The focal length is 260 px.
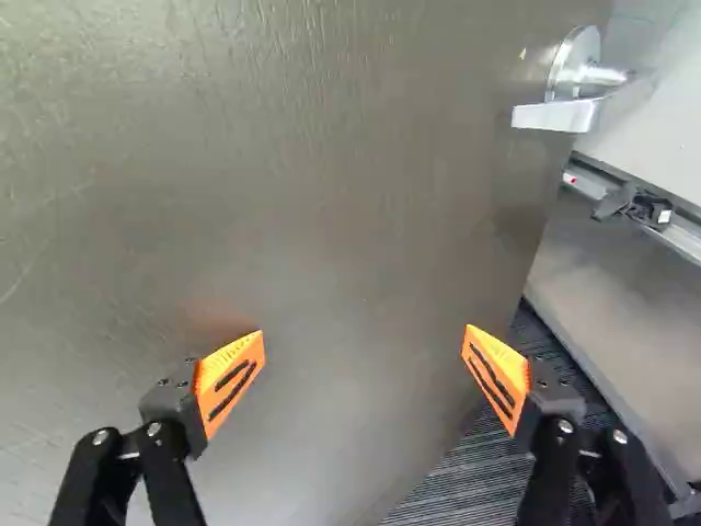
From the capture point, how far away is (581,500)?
0.725 meters

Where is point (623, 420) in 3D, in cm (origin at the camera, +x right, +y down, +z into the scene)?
(86.0, 46.9, 82.8)

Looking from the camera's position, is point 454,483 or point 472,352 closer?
point 472,352

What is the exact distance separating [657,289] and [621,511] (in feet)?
3.055

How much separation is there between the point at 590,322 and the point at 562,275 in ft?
0.660

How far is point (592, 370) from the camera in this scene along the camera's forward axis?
2.994ft

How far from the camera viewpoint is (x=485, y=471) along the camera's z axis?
0.805 metres

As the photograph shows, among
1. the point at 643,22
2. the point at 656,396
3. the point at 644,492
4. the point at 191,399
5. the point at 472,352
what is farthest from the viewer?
the point at 656,396

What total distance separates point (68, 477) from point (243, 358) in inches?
3.23

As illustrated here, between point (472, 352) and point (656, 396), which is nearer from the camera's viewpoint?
point (472, 352)

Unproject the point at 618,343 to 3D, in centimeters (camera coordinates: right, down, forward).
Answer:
(83.1, 21.7, 82.7)

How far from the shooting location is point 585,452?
9.8 cm

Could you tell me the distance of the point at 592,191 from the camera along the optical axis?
666 mm

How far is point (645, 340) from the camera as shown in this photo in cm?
73.9

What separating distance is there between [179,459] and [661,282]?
1039mm

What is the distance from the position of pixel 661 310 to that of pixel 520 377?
92.2 centimetres

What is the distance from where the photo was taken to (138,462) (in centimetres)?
10.2

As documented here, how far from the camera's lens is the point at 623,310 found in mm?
794

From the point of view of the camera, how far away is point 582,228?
914 millimetres

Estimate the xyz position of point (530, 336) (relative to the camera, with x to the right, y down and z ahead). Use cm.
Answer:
(73.1, 26.1, 111.7)

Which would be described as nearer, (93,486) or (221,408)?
(93,486)

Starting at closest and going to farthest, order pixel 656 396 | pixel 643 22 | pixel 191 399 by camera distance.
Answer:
pixel 191 399
pixel 643 22
pixel 656 396

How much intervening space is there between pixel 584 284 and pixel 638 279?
0.663 feet
